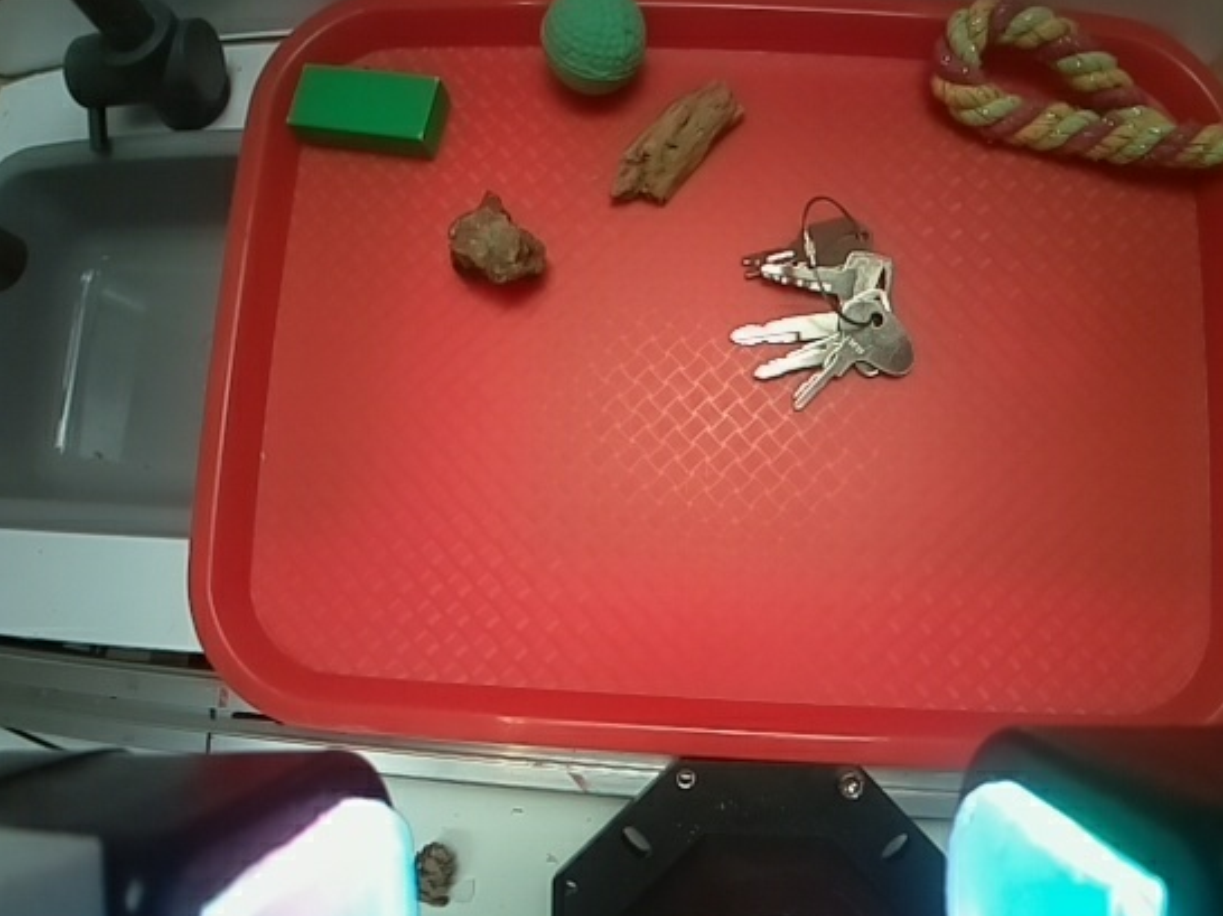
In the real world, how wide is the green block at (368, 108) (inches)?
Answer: 1.3 in
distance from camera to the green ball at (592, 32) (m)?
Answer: 0.269 m
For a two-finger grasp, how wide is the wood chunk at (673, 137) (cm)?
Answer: 2.4 cm
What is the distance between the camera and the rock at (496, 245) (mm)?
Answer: 271 mm
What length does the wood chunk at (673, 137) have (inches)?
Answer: 2.3 in
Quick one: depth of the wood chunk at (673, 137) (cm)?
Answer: 28.1 cm
